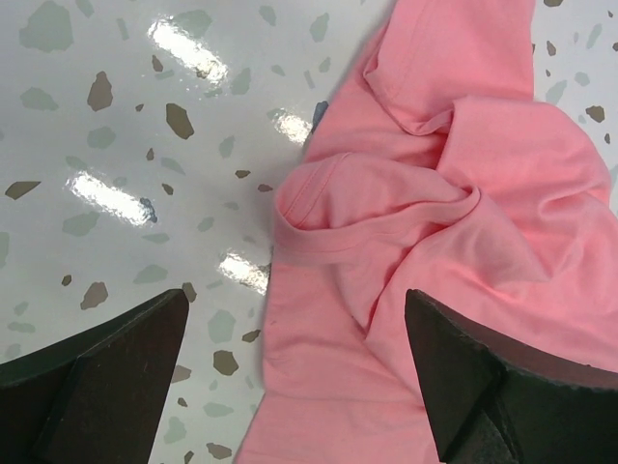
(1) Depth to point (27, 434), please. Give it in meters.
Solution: 0.065 m
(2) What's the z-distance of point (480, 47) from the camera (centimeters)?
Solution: 24.6 cm
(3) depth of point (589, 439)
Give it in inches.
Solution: 2.2 in
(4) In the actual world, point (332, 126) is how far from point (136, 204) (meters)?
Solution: 0.128 m
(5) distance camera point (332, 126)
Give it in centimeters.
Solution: 23.6 cm
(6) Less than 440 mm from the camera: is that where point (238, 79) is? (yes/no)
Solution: yes
